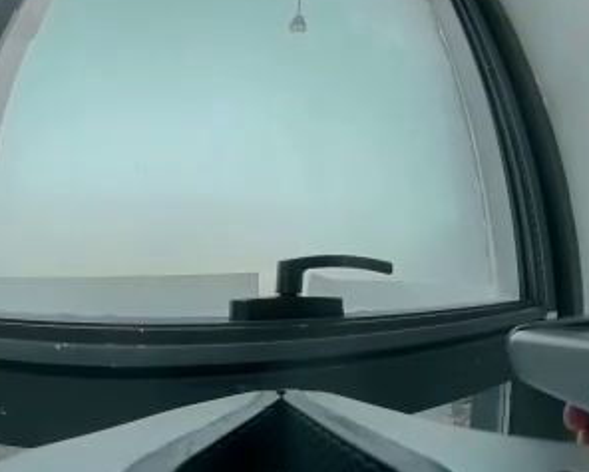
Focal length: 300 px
(1) depth from camera for pixel <42, 439>
A rough figure will do.
Solution: 17 cm.
(2) If you stretched a string from pixel <227, 313> straight to pixel <42, 439>, how long would it be? A rough figure will do.
Solution: 21 cm.
(3) I'd like the distance from the camera to pixel <229, 329>. A rough figure will do.
Solution: 24 cm.
(4) Which has the lower depth value, pixel <227, 313> or pixel <293, 68>?
Solution: Pixel <227, 313>.
(5) From where this photo was taken, how far away is pixel <128, 419>? A rough figure will do.
Solution: 19 cm.
(6) please estimate depth for pixel <387, 42>
A rough figure will do.
Solution: 49 cm.
